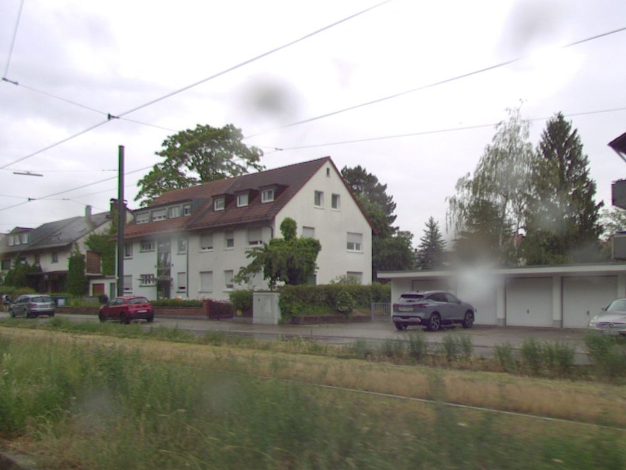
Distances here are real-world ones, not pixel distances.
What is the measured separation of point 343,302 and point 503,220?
63.1ft

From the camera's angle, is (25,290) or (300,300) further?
(25,290)

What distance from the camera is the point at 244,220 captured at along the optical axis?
40129 mm

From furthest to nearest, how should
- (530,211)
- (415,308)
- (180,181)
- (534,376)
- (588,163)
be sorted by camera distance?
(180,181)
(588,163)
(530,211)
(415,308)
(534,376)

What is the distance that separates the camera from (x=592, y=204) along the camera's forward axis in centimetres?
4874

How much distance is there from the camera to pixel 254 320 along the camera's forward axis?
29.9 metres

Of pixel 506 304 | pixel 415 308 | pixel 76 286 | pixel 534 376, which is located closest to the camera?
pixel 534 376

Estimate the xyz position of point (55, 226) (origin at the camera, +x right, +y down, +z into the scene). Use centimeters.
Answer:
(-3168, -79, 7604)

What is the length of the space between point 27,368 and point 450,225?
4008 cm

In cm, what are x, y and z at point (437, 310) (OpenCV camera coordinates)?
(505, 297, 2307)

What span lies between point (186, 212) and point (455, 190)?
21.2 metres

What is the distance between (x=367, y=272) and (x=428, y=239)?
18.7m

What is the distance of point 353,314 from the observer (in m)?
31.2

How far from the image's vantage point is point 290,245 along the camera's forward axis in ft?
104

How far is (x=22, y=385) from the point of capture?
8.03 m

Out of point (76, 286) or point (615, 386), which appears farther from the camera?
point (76, 286)

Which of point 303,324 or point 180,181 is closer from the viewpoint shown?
point 303,324

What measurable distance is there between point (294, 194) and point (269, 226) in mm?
2930

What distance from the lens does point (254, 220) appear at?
3933cm

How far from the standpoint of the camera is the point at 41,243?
68.8 metres

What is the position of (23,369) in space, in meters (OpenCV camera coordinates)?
(-4.53, 2.08, 9.55)

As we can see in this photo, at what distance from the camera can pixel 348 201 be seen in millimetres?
42958

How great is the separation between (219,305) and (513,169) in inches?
895
